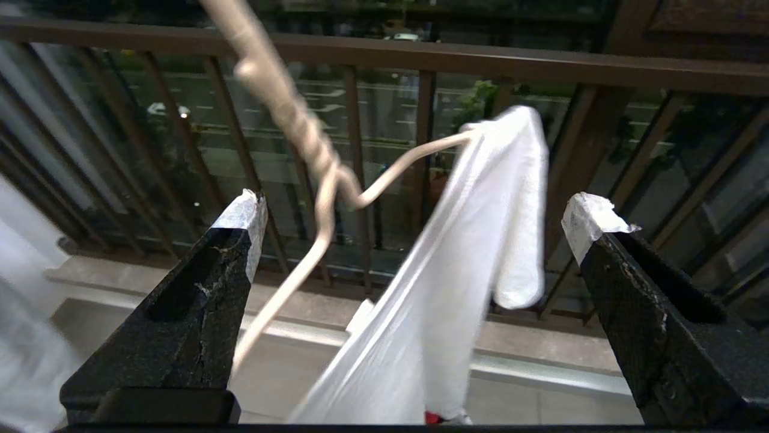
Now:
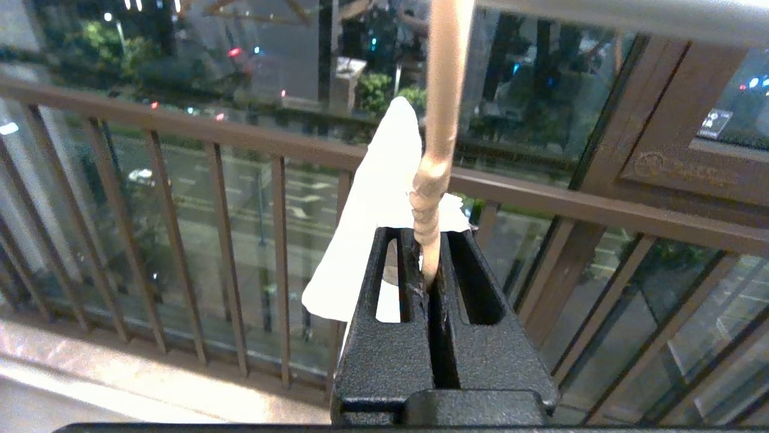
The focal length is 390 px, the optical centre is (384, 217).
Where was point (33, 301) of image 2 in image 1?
[91, 236]
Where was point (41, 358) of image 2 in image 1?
[113, 283]
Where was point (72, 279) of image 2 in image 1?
[119, 213]
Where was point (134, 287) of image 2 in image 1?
[175, 213]
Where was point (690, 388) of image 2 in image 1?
[723, 243]
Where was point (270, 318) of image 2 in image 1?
[304, 229]
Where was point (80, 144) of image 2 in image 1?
[91, 84]
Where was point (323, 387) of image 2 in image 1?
[362, 283]
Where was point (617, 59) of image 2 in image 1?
out of view
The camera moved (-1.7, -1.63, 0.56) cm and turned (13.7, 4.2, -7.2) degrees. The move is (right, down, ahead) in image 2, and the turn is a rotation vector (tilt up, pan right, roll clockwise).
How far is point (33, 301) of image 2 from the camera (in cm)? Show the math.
In image 1: (91, 236)
Lens distortion: small
Corrected for the turn = (91, 236) rotated by (-13.7, -4.2, 7.2) degrees = (27, 293)
Disparity in y = 293 − 301 = -8 px, too small to triangulate
Depth by eye ≈ 125.3 cm
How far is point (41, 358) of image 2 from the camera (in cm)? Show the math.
In image 1: (113, 283)
Lens distortion: small
Corrected for the turn = (113, 283) rotated by (-13.7, -4.2, 7.2) degrees = (35, 350)
Disparity in y = 350 − 358 = -8 px, too small to triangulate
Depth by eye ≈ 123.6 cm
